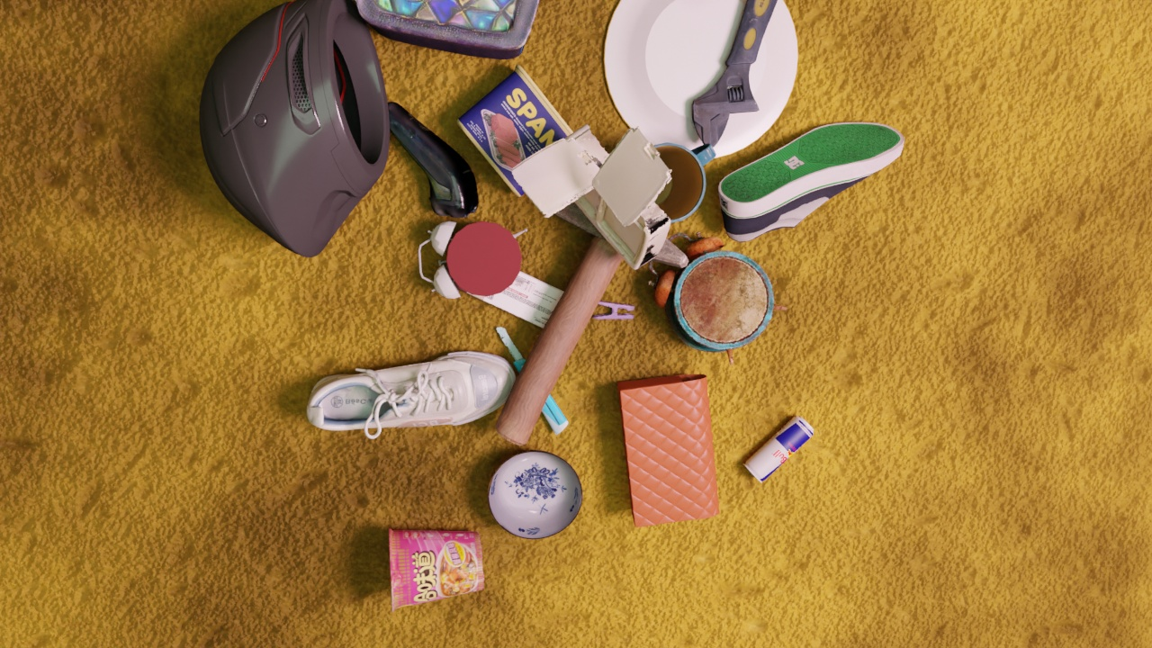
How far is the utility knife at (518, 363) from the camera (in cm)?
100.2
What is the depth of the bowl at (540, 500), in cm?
101.1
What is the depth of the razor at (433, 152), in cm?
92.7
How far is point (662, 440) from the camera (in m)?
0.981
